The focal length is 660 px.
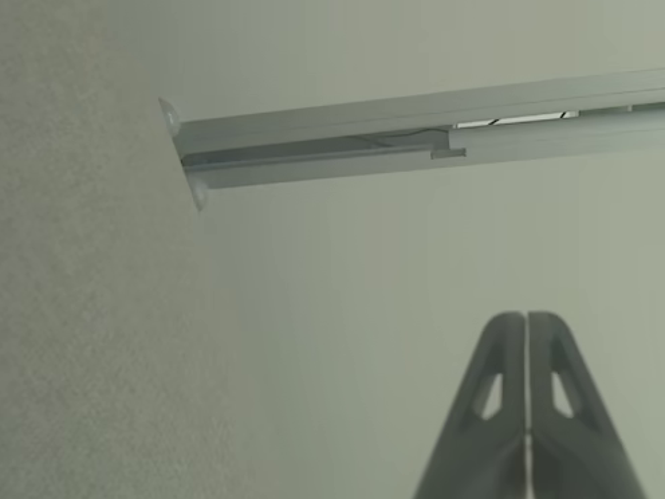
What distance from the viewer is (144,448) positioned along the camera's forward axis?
11.33 inches

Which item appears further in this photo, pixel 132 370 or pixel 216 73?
pixel 216 73

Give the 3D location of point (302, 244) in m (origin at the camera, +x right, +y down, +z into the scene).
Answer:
(-0.027, -0.004, 0.710)

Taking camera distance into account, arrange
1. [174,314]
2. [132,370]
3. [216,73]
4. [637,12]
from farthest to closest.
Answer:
[216,73]
[637,12]
[174,314]
[132,370]

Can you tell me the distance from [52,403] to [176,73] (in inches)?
18.44

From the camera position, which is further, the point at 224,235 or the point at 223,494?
the point at 224,235

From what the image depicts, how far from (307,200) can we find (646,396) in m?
0.432

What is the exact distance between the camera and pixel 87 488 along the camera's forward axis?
0.250 metres

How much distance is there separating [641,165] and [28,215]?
533 mm

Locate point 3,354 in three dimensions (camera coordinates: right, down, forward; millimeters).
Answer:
(-93, 31, 224)

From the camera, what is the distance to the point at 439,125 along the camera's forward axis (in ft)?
2.056

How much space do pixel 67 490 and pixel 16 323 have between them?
5.7 cm

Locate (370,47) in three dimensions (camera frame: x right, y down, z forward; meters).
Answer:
(0.035, -0.179, 0.611)

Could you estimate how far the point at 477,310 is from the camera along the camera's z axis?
2.272 feet

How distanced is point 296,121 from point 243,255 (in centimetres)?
15.6

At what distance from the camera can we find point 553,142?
2.009ft

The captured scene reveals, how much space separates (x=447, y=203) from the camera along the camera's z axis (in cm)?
66.0

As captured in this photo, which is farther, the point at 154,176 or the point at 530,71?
the point at 530,71

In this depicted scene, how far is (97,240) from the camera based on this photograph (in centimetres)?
28.1

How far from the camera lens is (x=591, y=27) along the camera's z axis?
1.833ft

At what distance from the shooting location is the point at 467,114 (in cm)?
61.7

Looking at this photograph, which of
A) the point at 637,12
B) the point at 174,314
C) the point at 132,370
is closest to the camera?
the point at 132,370
